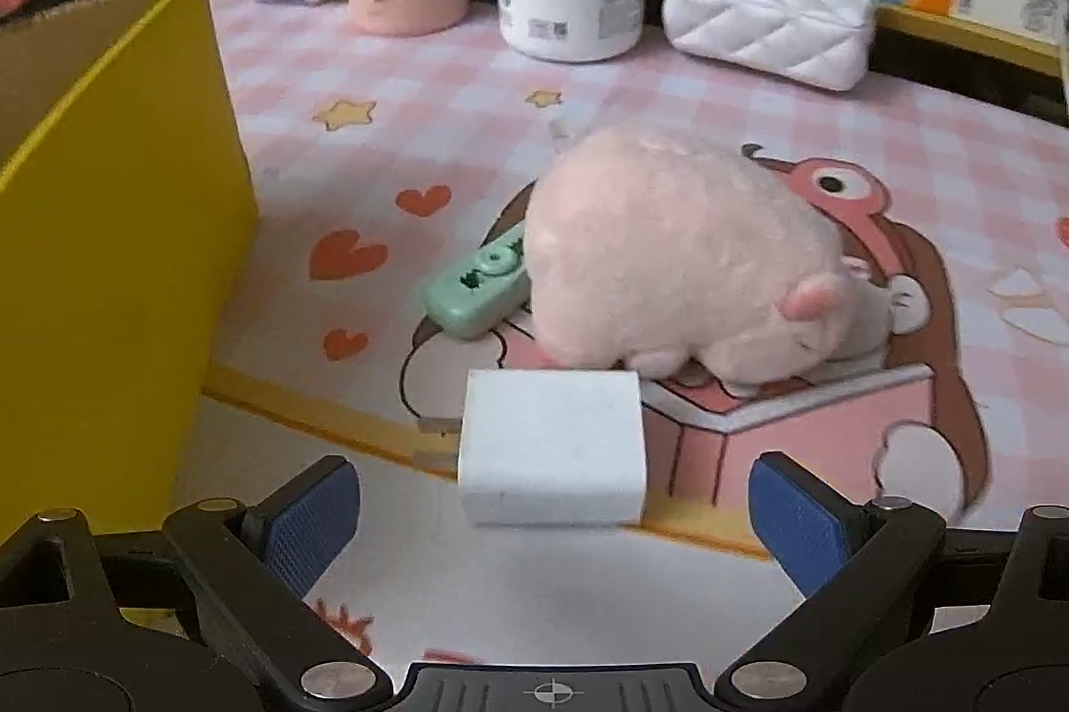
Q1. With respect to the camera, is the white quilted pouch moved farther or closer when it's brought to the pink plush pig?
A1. Closer

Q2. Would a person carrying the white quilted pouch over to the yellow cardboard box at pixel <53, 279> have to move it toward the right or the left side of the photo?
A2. Left

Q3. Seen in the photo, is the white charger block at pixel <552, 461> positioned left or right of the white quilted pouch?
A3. Left

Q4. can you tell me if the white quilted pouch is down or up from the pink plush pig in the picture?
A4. Up

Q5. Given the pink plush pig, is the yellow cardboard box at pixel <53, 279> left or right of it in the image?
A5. Left

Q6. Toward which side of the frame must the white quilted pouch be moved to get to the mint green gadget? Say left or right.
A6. Left

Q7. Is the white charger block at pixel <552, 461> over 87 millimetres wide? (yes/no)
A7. No

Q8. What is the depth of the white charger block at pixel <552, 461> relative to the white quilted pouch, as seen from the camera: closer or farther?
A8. Closer

